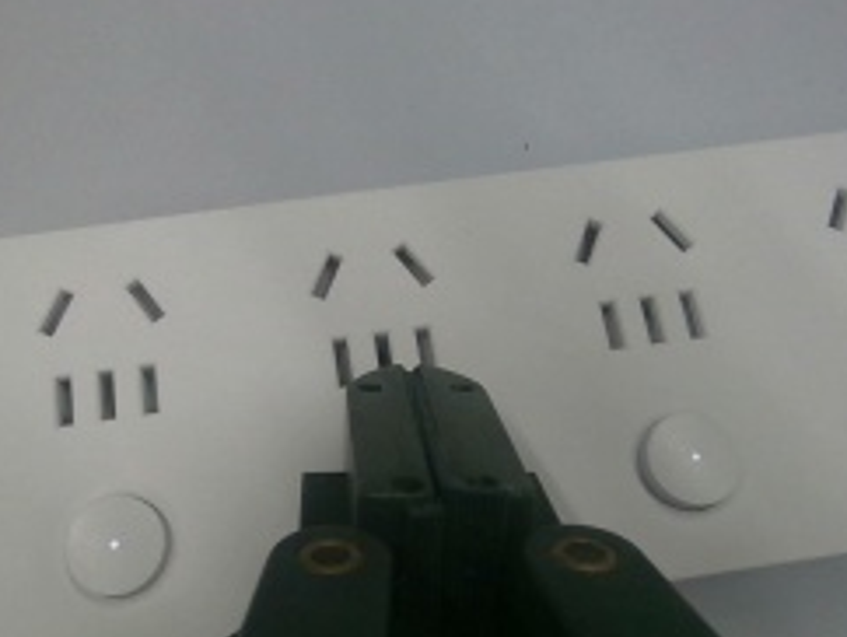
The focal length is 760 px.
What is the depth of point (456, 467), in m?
0.076
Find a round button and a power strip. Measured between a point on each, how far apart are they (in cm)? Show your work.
Round button: at (117, 544), depth: about 10.7 cm
Power strip: at (232, 309), depth: about 11.9 cm
Offset across the image: about 3.7 cm
Depth offset = 11.9 - 10.7 = 1.2 cm
Distance = sqrt(offset across the image^2 + depth offset^2) = sqrt(3.7^2 + 1.2^2) = 3.9 cm
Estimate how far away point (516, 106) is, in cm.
16.6
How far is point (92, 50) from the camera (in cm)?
16.9
